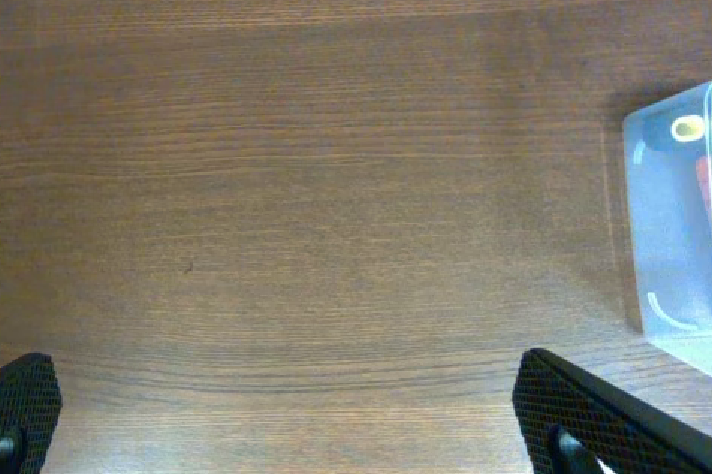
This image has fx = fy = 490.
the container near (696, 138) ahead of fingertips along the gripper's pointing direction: 169 millimeters
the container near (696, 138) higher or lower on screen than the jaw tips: Higher
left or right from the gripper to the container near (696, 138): Right
